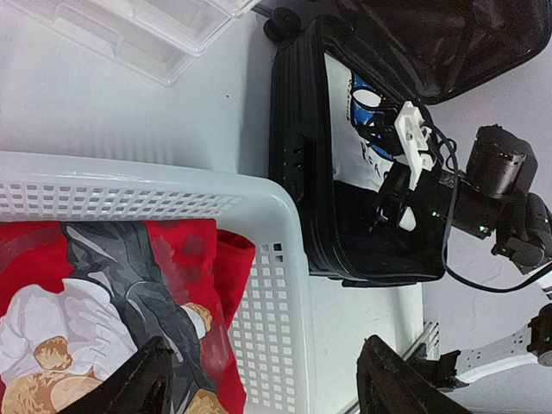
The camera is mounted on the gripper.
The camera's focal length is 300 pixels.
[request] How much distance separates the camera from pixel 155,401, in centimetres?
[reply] 7.8
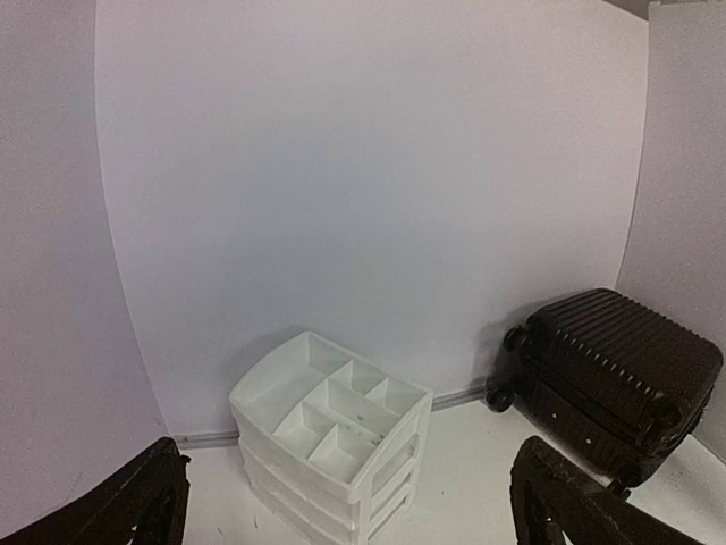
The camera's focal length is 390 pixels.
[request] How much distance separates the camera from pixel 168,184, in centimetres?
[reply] 51.7
